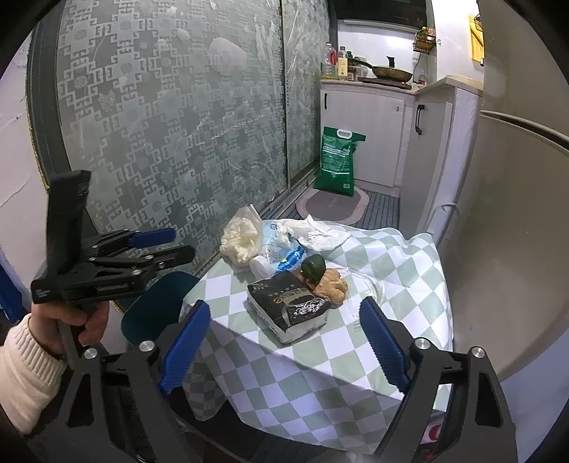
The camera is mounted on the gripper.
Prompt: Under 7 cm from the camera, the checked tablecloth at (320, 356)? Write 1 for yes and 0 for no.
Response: 0

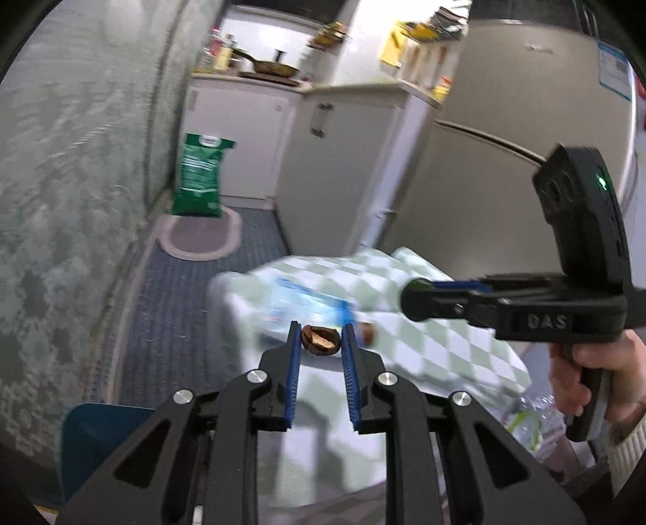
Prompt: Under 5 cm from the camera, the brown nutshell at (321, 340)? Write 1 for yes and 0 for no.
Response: 0

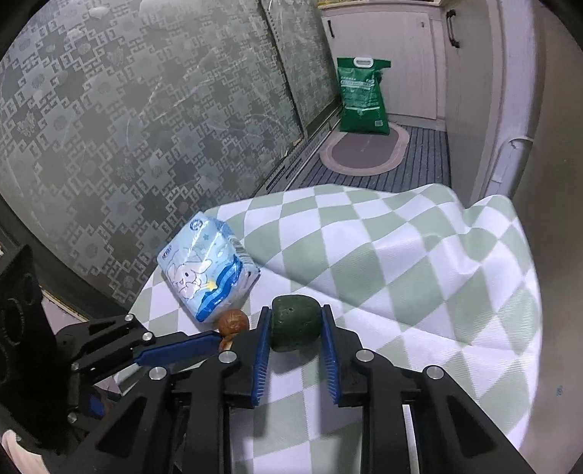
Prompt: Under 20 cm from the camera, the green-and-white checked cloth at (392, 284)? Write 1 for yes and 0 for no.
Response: 1

